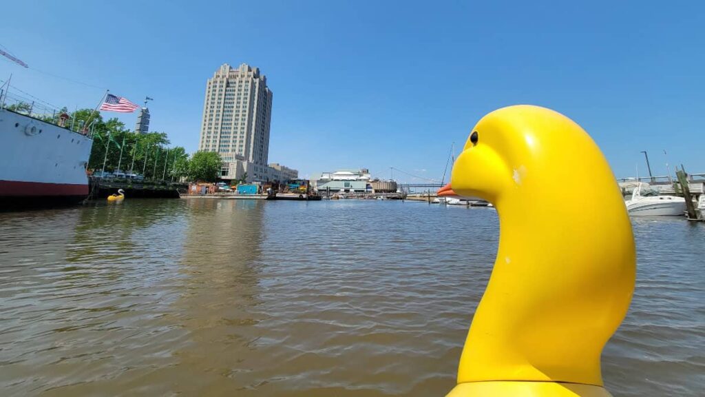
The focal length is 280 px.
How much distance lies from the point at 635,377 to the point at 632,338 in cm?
119

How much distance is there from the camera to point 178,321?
161 inches

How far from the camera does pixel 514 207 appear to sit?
1.64m

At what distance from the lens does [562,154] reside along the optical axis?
151 centimetres

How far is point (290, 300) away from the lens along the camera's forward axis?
16.5 ft

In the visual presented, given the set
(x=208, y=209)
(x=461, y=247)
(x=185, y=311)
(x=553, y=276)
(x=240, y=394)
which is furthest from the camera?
(x=208, y=209)

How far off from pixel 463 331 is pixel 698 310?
14.8 feet

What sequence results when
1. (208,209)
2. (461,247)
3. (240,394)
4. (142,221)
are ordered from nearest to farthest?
(240,394) < (461,247) < (142,221) < (208,209)

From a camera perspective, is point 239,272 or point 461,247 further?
point 461,247

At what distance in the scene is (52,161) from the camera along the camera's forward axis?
2264 cm

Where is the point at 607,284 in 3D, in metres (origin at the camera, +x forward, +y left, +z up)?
(1.37, -1.25, -0.42)

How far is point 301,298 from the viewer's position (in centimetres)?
512

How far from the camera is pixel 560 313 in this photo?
1445mm

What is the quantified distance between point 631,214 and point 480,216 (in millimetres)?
15496

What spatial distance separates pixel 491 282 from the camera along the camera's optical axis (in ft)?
5.67

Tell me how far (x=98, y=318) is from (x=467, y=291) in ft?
20.6

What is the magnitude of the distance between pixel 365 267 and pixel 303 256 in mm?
2256

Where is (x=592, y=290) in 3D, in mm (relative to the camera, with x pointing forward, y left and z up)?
(1387, -1190, -456)

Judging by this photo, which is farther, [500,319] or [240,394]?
[240,394]

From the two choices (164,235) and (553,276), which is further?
(164,235)

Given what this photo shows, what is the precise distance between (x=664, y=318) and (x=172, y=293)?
8428mm

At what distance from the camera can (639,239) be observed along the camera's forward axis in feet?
44.7

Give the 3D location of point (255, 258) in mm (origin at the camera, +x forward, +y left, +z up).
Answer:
(8367, 2895, -1803)
